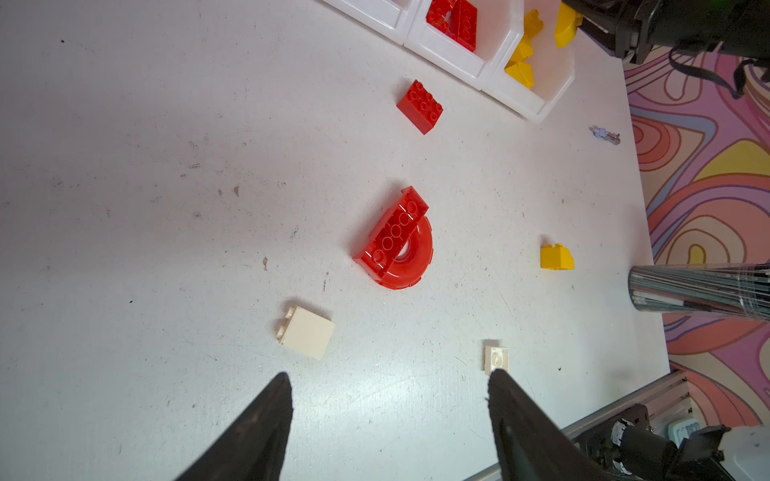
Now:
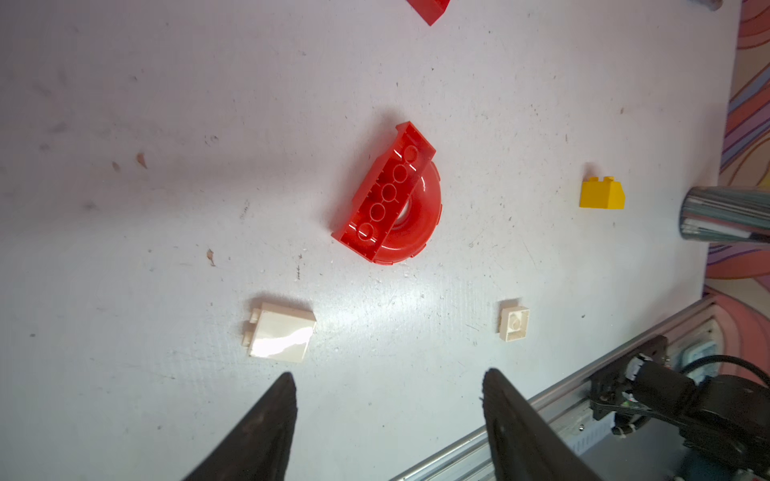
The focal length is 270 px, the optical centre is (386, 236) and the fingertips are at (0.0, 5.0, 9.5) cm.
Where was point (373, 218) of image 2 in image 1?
[384, 247]
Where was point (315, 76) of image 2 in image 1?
[351, 155]
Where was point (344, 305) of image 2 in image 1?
[356, 320]
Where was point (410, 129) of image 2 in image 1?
[411, 191]
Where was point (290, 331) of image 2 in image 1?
[314, 331]
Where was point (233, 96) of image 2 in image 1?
[300, 160]
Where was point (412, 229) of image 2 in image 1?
[410, 264]
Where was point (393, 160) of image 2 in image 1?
[399, 210]
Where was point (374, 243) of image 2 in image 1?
[382, 268]
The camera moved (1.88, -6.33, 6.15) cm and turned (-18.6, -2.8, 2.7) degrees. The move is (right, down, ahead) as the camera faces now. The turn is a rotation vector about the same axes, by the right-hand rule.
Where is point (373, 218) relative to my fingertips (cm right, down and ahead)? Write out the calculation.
Match in image 1: (384, 247)
Lens distortion: small
With the camera's turn undone = (384, 247) rotated by (18.6, 2.8, -2.7) degrees = (396, 157)
Disparity in y = 157 − 218 = -61 px
Pixels from centre = 157 − 236 = -79 px
Depth = (focal length × move down − pixels from centre × move ahead) ÷ disparity = (270 × (-6.33) − (-79) × 6.15) ÷ (-61) = (-1709.1 − (-485.85)) ÷ (-61) = -1223.25 ÷ (-61) = 20.1 cm
Right of the camera = (x − centre x) × depth ÷ focal length = (373 − 386) × 20.1 ÷ 270 = -1.0 cm
Down from the camera = (y − centre y) × depth ÷ focal length = (218 − 236) × 20.1 ÷ 270 = -1.3 cm
Offset = (right, down, depth) − fingertips = (-1.0, -1.3, 20.1) − (0.0, 5.0, 9.5) = (-1.0, -6.3, 10.6) cm
Between the fingers? no
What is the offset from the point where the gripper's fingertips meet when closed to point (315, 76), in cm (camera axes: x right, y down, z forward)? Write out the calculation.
Match in image 1: (351, 155)
Lens distortion: small
With the camera's turn undone = (351, 155) rotated by (18.6, 2.8, -2.7) degrees = (353, 48)
Disparity in x = 353 − 315 = 38 px
Pixels from centre = 353 − 386 = -33 px
Depth = (focal length × move right − pixels from centre × move ahead) ÷ disparity = (270 × 1.88 − (-33) × 6.15) ÷ 38 = (507.6 − (-202.95)) ÷ 38 = 710.55 ÷ 38 = 18.7 cm
Right of the camera ≈ -4.9 cm
Down from the camera ≈ -10.4 cm
Offset = (right, down, depth) − fingertips = (-4.9, -10.4, 18.7) − (0.0, 5.0, 9.5) = (-4.9, -15.4, 9.2) cm
Between the fingers? no
